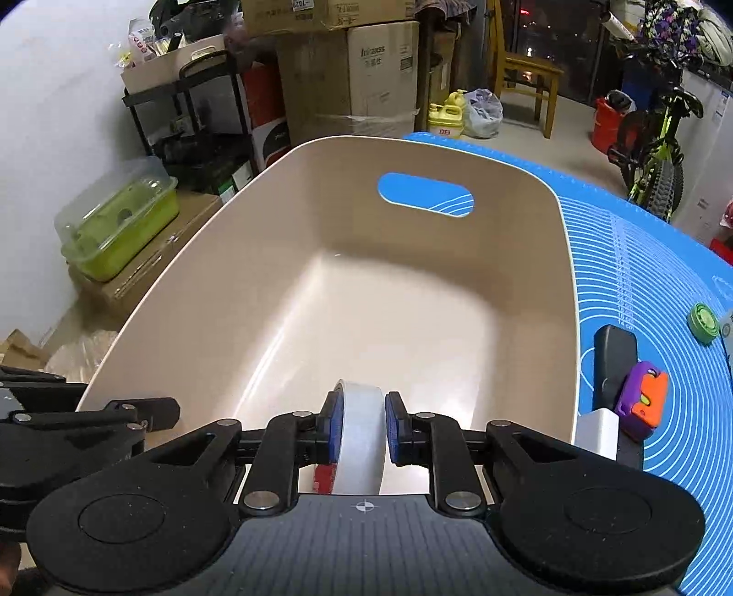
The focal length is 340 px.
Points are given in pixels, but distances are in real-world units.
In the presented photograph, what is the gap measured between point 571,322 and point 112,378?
0.738ft

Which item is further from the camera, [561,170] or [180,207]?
[561,170]

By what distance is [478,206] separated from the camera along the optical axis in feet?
0.843

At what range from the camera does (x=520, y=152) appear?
4.657 ft

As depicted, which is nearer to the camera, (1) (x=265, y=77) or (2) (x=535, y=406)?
(2) (x=535, y=406)

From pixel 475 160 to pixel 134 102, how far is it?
98.6 centimetres

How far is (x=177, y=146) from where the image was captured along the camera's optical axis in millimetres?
826

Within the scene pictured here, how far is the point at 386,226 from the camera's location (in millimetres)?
301

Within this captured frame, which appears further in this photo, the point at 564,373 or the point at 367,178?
the point at 367,178

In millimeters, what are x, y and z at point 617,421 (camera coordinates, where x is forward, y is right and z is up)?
(190, 182, -71)

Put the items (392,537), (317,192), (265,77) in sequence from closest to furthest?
(392,537) < (317,192) < (265,77)

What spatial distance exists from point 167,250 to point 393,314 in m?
0.696

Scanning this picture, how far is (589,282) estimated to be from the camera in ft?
1.020

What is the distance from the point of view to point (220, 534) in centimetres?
4.5

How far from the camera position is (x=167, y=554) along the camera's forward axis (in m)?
0.037

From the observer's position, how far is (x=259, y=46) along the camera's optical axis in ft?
2.396

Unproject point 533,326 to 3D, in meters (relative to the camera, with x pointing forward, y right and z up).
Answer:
(0.196, 0.106, -0.003)

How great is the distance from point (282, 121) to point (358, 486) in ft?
3.604

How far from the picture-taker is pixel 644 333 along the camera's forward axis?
0.269m

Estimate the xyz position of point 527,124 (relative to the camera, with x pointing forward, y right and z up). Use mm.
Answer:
(1673, 995, 1205)

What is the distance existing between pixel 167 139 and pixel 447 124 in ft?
3.527

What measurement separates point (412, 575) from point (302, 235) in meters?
0.284

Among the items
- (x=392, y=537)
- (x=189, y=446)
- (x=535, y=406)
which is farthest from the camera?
(x=535, y=406)
